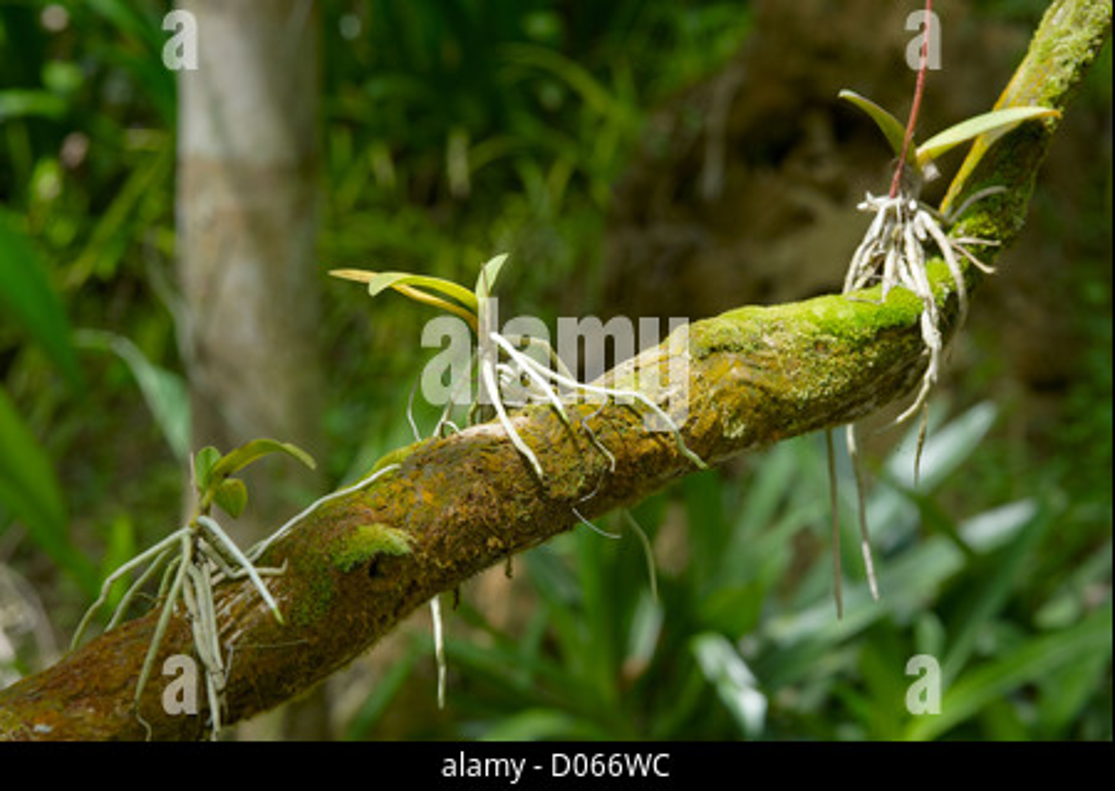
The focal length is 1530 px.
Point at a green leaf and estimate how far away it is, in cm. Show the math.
Position in the image: (979, 127)
Opposite edges: (918, 152), (1056, 110)
Span in pixels = √((1056 - 918)² + (152 - 110)²) = 144 px
Physical span ≈ 5.5 cm
Depth = focal length · physical span / span in pixels = 1530 · 5.5 / 144 = 58.4 cm
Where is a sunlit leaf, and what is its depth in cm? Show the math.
Position in the image: (417, 291)
Opposite edges: (333, 271), (474, 303)
Span in pixels = √((474 - 333)² + (303 - 271)²) = 145 px
Physical span ≈ 5.2 cm
Depth = focal length · physical span / span in pixels = 1530 · 5.2 / 145 = 54.9 cm
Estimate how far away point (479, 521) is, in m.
0.506
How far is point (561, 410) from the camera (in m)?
0.513
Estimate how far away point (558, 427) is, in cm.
51.6
